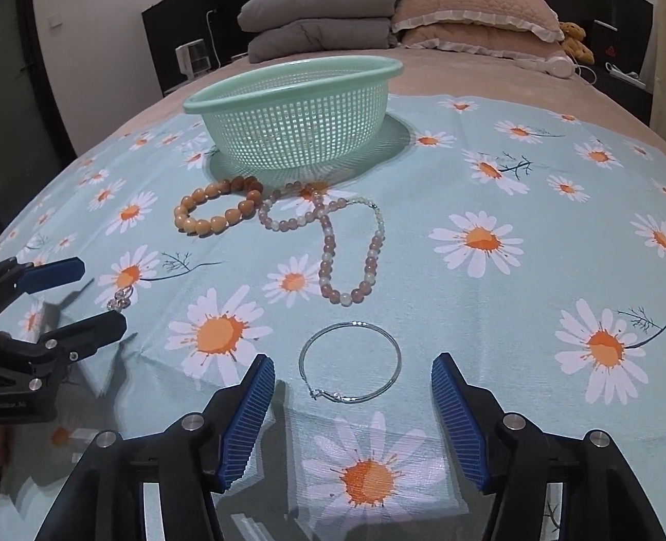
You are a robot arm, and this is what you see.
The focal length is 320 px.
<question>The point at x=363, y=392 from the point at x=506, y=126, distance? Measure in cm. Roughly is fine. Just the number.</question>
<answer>35</answer>
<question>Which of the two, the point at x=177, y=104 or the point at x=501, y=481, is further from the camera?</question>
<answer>point at x=177, y=104</answer>
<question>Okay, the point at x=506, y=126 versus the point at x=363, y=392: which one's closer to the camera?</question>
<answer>point at x=363, y=392</answer>
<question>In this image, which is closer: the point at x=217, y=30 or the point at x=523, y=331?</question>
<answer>point at x=523, y=331</answer>
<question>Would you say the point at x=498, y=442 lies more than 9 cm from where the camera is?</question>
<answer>No.</answer>
